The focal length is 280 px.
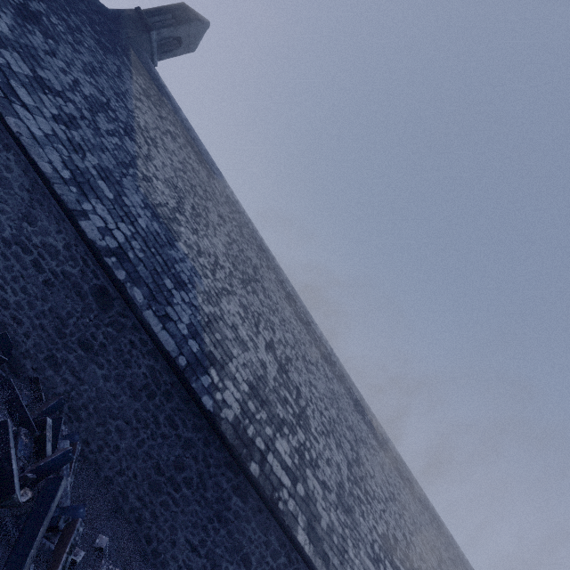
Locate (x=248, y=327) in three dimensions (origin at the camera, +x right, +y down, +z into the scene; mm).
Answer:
(-1244, 1459, 9828)

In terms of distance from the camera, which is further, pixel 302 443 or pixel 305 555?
pixel 302 443

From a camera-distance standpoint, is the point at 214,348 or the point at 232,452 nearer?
the point at 232,452

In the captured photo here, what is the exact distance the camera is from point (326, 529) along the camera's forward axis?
804 centimetres

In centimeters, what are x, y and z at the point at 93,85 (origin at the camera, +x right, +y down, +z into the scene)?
(-626, -655, 934)

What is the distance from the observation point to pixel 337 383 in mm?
14297

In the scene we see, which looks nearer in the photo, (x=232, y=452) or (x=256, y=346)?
(x=232, y=452)

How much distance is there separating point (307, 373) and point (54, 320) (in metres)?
8.83

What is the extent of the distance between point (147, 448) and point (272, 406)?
357 cm

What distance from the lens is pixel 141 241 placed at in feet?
25.0

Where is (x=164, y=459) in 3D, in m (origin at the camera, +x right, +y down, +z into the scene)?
(-2.73, 3.94, 6.45)

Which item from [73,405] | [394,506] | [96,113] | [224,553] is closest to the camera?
[73,405]

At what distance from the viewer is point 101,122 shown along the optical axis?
8734 millimetres

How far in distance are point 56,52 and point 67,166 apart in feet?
15.7

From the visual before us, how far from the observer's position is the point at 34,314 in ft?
19.7

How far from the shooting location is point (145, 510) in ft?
20.3

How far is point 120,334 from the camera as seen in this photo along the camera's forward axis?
21.3 feet

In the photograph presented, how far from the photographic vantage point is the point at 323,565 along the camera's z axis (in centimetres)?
727

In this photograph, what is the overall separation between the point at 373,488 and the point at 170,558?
28.3ft

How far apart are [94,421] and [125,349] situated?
5.15ft

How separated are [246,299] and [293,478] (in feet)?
19.0

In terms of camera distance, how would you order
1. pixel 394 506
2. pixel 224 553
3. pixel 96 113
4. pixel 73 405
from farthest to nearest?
1. pixel 394 506
2. pixel 96 113
3. pixel 224 553
4. pixel 73 405

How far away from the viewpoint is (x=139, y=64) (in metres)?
12.9
